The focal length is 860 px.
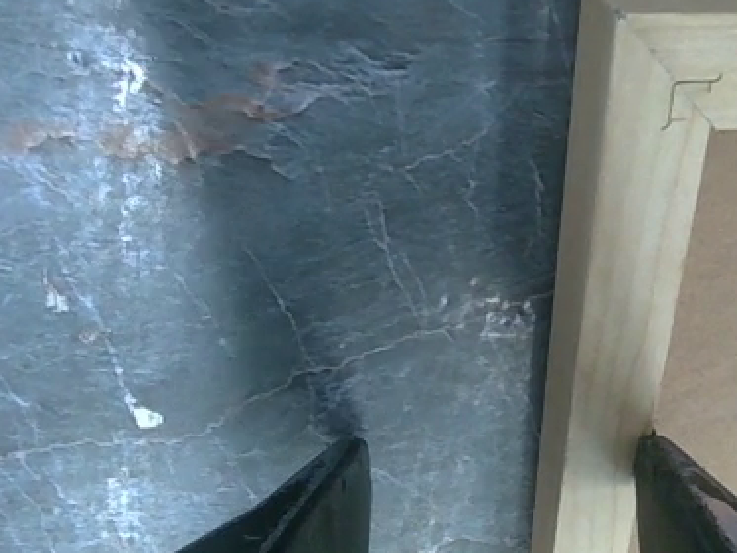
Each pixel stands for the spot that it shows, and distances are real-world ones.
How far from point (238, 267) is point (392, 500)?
0.057m

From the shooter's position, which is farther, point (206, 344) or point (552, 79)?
point (206, 344)

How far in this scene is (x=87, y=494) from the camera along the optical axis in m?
0.157

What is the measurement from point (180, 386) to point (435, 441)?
0.045 meters

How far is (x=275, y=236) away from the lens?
0.431 feet

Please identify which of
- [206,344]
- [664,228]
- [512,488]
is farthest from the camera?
[512,488]

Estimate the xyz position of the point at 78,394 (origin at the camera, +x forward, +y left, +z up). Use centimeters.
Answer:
(14.5, 4.6, -1.9)

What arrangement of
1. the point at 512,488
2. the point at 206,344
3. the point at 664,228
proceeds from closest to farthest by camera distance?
the point at 664,228 < the point at 206,344 < the point at 512,488

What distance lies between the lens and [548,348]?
5.73 inches

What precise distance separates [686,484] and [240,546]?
57 millimetres

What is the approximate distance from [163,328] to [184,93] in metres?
0.038

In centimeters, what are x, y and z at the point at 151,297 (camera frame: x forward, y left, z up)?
(13.6, 3.2, -0.3)

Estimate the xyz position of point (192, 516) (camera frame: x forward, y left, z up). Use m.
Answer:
(0.161, 0.032, -0.044)

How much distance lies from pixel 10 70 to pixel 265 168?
3.3 cm

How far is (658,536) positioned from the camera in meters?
0.113

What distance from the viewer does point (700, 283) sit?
5.23 inches

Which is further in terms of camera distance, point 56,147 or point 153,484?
point 153,484

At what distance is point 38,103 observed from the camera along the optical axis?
12.0 cm

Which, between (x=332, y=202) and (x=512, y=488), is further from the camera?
(x=512, y=488)

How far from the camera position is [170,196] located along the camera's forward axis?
0.128 meters

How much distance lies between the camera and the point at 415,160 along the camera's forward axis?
0.126 m

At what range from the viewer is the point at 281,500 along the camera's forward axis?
11.2 cm
